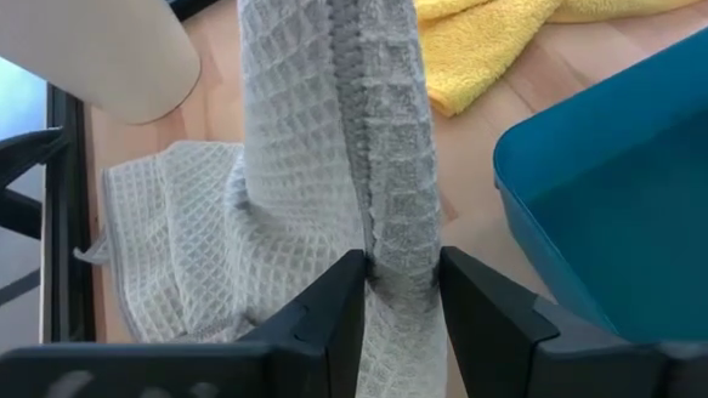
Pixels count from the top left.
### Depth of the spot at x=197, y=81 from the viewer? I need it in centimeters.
Looks like 35.3 centimeters.

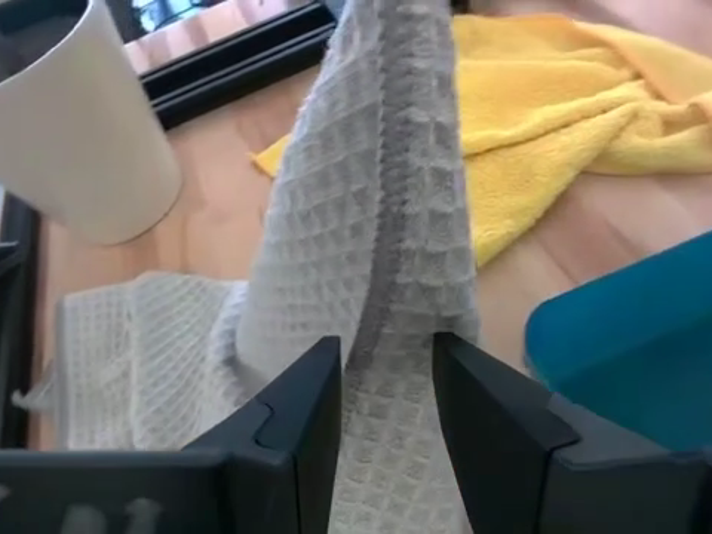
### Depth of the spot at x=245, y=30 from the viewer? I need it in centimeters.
Looks like 45.8 centimeters.

